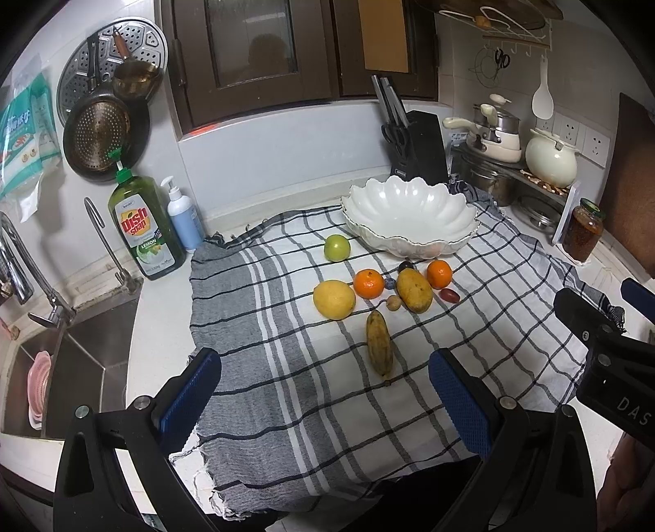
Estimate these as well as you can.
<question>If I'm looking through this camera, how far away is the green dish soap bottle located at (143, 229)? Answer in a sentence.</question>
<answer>The green dish soap bottle located at (143, 229) sits 40.3 cm from the camera.</answer>
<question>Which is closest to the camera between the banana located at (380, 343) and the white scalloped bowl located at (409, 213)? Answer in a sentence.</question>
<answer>Checking the banana located at (380, 343) against the white scalloped bowl located at (409, 213), the one with less depth is the banana.</answer>
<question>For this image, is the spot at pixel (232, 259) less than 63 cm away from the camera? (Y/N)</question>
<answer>Y</answer>
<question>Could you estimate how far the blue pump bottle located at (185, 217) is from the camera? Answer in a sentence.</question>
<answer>The depth of the blue pump bottle located at (185, 217) is 46.9 cm.</answer>
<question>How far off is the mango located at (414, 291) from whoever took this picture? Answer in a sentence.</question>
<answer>From the viewpoint of this photo, the mango located at (414, 291) is 35.0 cm away.</answer>
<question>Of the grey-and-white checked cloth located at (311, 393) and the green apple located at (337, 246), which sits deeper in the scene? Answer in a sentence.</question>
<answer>Between the grey-and-white checked cloth located at (311, 393) and the green apple located at (337, 246), the more distant from the lens is the green apple.</answer>
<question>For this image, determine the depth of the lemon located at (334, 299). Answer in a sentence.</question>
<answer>The photo places the lemon located at (334, 299) at a depth of 33.6 cm.</answer>
